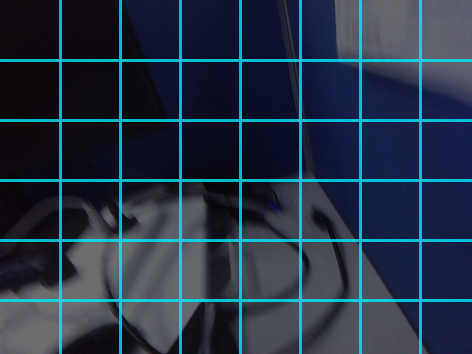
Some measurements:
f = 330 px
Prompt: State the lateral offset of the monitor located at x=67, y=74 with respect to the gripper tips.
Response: left 20.4cm

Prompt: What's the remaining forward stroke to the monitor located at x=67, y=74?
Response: around 33.9cm

